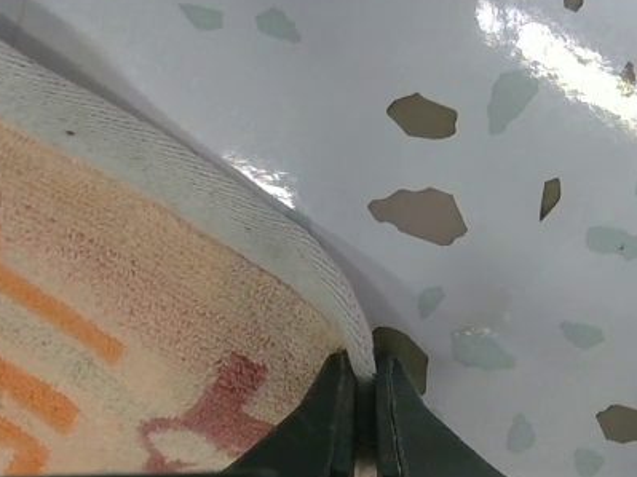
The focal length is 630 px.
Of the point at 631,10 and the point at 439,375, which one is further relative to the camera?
the point at 439,375

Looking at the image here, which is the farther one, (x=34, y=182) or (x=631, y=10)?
(x=34, y=182)

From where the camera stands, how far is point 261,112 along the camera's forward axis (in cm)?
13.0

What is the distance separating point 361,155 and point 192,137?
0.115 feet

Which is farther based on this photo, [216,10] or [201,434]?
[201,434]

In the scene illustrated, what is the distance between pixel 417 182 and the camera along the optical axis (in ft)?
0.43

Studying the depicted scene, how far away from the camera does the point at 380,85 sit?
0.13 meters

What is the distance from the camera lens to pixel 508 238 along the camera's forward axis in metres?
0.13

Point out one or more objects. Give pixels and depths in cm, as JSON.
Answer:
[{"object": "towel", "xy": [55, 300], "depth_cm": 14.7}]

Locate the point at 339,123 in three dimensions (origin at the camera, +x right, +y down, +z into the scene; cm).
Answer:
(0.4, -2.3, 12.9)

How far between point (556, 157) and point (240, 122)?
6.5cm

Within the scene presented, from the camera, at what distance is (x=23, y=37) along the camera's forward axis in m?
0.13

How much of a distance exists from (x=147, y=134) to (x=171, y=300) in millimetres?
37

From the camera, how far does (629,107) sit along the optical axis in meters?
0.12

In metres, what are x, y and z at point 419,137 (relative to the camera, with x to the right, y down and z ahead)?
(0.021, -0.020, 0.128)

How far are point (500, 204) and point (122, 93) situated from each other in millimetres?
81

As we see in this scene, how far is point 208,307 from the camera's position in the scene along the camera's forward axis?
0.14 meters

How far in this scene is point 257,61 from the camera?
12.7 cm
